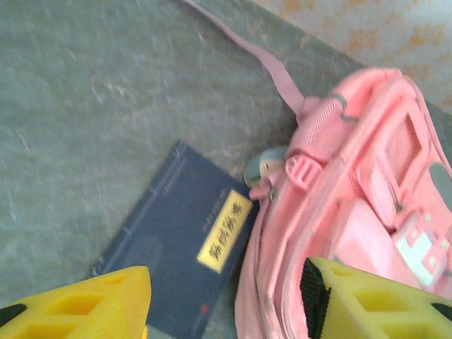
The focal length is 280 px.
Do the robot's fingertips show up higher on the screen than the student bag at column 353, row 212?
No.
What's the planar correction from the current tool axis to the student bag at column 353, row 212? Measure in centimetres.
13.4cm right, 9.4cm down.
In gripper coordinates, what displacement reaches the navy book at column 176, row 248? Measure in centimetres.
5.4cm left, 13.3cm down, 16.2cm forward.
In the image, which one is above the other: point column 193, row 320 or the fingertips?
The fingertips.
